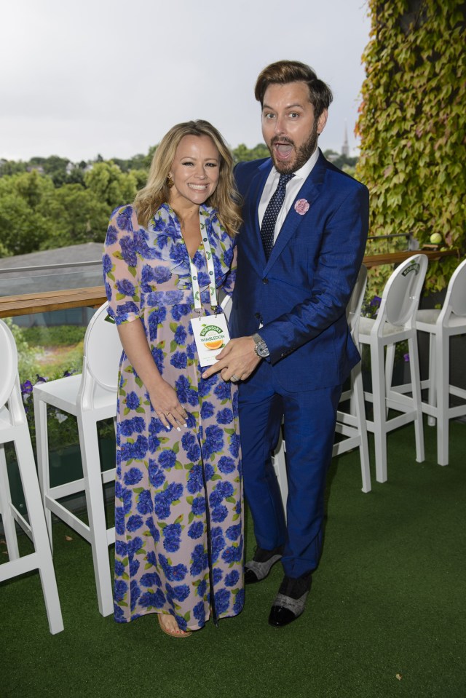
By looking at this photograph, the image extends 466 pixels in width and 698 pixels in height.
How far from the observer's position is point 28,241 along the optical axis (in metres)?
20.7

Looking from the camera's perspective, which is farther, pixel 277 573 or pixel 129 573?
pixel 277 573

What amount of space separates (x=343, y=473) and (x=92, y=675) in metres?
1.60

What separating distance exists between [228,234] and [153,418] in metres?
0.55

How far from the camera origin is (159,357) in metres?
1.57

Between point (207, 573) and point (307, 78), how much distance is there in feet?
4.62

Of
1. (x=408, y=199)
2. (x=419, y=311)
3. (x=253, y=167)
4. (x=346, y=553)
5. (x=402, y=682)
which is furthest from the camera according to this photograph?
(x=408, y=199)

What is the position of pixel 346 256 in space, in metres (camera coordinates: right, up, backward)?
(0.30, 0.25, -1.57)

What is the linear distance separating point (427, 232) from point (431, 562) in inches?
89.2

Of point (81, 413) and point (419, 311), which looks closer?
point (81, 413)

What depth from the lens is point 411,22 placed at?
3.62m

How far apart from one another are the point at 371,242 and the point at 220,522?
7.80 ft

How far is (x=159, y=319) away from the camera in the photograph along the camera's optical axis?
5.06 feet

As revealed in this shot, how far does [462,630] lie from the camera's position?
1.77 m

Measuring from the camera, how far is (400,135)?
382 cm

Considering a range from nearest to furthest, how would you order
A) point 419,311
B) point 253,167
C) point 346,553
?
point 253,167, point 346,553, point 419,311

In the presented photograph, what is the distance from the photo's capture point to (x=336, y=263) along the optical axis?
5.14 feet

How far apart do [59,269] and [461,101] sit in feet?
8.15

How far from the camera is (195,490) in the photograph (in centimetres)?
163

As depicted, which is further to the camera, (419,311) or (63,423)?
(419,311)

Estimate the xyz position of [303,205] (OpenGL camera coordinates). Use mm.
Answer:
(189, 386, -1579)

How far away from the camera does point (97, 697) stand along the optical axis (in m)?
1.54

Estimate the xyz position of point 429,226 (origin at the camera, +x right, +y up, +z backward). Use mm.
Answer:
(1247, 777, -3730)
